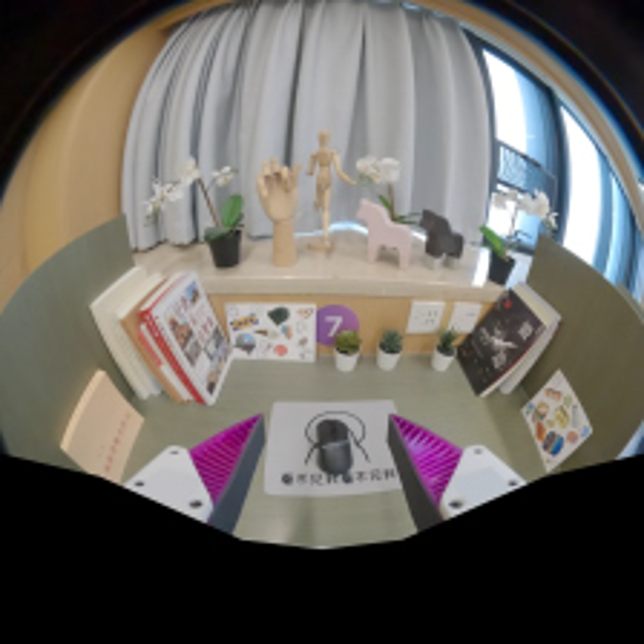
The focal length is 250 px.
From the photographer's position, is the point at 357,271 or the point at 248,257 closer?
the point at 357,271

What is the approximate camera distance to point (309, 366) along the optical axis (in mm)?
591

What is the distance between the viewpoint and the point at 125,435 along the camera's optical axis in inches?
13.63

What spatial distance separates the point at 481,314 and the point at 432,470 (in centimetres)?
61.4

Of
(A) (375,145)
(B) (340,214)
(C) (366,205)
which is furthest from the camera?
(B) (340,214)

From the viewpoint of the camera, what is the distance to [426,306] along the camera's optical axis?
0.55 meters

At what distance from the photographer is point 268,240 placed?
2.415 ft

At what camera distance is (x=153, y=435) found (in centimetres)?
38.9

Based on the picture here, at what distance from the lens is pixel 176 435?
0.40 metres

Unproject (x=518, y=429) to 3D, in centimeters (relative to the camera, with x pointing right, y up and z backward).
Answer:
(45.6, -25.2, -40.0)

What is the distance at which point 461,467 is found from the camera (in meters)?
0.08

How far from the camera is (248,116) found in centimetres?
56.1

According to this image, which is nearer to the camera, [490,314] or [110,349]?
[110,349]

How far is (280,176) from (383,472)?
1.943 feet

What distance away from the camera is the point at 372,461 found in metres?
0.39

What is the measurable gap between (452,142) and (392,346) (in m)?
0.72

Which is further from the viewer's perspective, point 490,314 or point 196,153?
point 196,153

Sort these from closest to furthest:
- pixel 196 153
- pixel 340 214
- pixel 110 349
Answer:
pixel 110 349 → pixel 196 153 → pixel 340 214

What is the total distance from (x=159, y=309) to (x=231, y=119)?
2.357 ft

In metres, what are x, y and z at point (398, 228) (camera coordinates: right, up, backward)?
(0.171, 0.209, -0.524)

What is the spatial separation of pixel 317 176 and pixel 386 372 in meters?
0.51

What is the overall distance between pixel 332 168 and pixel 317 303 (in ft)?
1.11

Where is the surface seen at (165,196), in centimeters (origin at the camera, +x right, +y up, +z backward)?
(-33.7, 26.6, -41.0)
